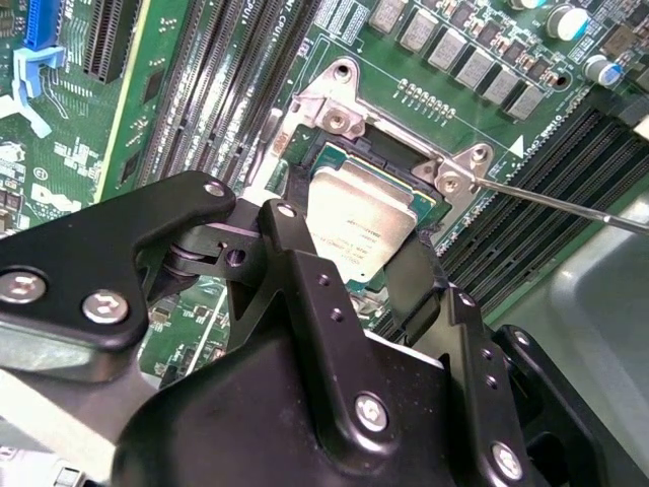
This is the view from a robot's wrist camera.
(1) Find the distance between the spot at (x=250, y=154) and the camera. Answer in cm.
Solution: approximately 14.3 centimeters
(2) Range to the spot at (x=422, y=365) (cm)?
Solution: approximately 8.9 centimeters
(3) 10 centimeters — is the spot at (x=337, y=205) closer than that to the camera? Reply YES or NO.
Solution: NO
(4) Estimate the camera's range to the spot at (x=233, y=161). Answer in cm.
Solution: approximately 14.4 centimeters
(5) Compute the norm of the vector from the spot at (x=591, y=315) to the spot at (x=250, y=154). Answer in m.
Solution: approximately 0.141 meters
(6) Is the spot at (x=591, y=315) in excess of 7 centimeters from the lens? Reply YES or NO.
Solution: YES
